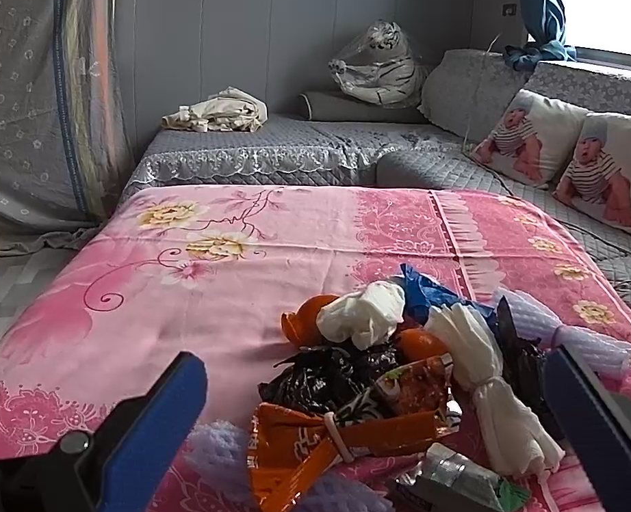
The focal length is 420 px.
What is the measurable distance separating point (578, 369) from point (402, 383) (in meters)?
0.141

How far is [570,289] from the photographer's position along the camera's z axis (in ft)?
1.412

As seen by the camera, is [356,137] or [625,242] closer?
[625,242]

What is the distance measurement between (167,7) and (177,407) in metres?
2.525

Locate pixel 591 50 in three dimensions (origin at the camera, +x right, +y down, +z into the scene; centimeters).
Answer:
(140.5, -107.6, 164.7)

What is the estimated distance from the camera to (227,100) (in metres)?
1.941

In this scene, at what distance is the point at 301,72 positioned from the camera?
2363 millimetres

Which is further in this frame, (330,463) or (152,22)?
(152,22)

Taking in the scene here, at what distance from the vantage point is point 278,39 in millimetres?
2242

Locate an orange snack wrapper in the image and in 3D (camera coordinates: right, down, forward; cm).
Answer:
(328, 447), at (0.4, 10.4, 21.2)

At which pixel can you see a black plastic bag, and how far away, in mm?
(319, 376), 286 mm

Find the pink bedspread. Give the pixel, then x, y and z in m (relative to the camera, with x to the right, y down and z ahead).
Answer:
(209, 277), at (-0.123, 0.026, 0.479)

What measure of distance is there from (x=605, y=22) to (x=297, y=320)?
2.258 metres

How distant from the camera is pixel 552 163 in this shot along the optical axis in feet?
4.241

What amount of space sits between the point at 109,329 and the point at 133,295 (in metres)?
0.060

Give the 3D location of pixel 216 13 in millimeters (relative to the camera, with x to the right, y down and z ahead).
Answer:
(-614, -1372, 2088)

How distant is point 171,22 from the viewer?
6.711 ft

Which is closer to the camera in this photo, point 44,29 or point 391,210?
point 391,210

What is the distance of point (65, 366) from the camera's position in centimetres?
33.4

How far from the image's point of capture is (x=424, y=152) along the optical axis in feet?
5.216
